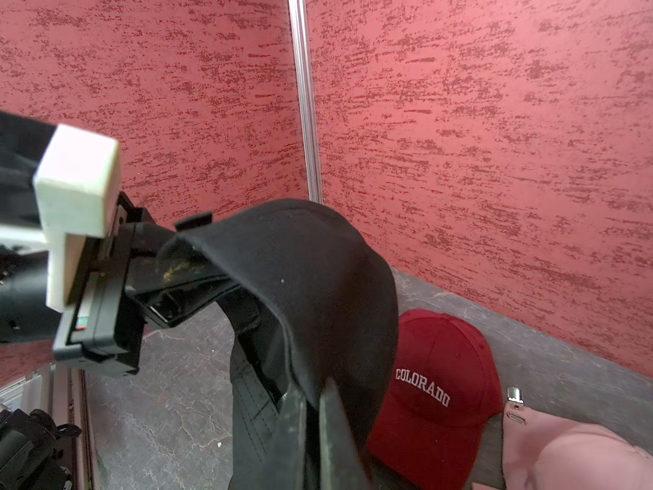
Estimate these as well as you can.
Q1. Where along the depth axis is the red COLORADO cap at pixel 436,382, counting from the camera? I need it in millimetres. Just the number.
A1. 402

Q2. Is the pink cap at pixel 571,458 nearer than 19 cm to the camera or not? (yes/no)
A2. no

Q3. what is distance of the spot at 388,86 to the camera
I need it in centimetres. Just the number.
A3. 62.1

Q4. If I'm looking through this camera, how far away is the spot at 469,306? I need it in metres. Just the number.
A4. 0.641

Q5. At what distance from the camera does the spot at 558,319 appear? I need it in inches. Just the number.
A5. 21.4

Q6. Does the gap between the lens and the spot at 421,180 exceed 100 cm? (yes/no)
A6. no

